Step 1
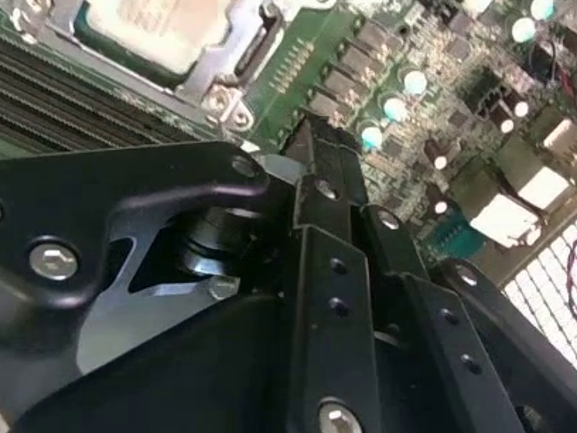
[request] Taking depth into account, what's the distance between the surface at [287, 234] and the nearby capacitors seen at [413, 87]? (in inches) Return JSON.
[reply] {"answer_in": 4.7}
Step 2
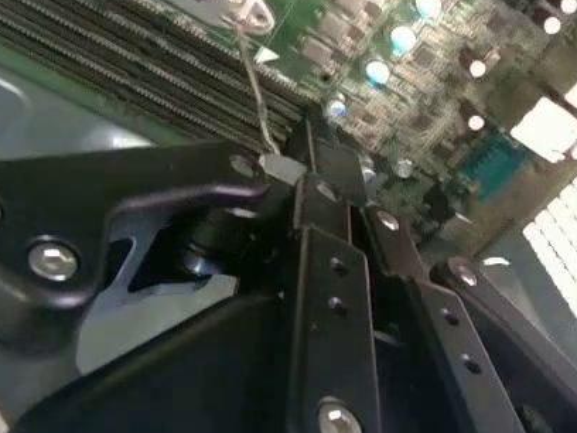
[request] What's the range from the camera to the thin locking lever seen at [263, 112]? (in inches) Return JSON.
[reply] {"answer_in": 8.3}
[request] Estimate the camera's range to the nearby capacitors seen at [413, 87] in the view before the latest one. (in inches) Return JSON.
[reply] {"answer_in": 7.9}
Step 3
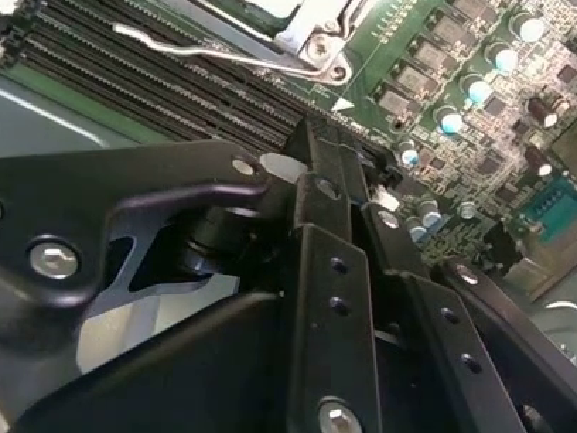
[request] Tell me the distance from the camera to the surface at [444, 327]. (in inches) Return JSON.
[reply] {"answer_in": 3.5}
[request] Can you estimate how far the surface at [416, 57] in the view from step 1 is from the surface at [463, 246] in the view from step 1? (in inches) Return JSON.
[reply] {"answer_in": 3.4}
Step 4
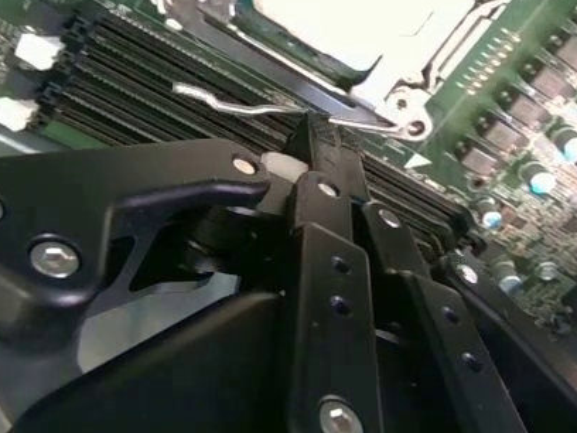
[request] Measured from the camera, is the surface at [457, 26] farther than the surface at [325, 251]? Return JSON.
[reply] {"answer": true}
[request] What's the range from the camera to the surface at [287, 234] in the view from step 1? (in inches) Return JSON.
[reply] {"answer_in": 4.1}
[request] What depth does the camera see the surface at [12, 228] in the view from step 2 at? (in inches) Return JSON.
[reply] {"answer_in": 2.8}
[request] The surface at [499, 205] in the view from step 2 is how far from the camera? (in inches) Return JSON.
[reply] {"answer_in": 8.7}
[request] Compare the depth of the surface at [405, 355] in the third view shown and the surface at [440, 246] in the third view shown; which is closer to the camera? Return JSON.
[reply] {"answer": "surface at [405, 355] in the third view shown"}
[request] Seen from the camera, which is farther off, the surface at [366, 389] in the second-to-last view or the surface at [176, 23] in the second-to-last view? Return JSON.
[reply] {"answer": "surface at [176, 23] in the second-to-last view"}
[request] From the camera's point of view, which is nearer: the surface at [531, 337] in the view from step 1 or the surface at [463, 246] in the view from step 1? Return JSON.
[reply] {"answer": "surface at [531, 337] in the view from step 1"}
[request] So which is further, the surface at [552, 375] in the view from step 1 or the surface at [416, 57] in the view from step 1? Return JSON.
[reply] {"answer": "surface at [416, 57] in the view from step 1"}
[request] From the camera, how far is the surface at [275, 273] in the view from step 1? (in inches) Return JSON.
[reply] {"answer_in": 3.9}
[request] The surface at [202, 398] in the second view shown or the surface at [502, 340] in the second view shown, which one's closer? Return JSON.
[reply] {"answer": "surface at [202, 398] in the second view shown"}
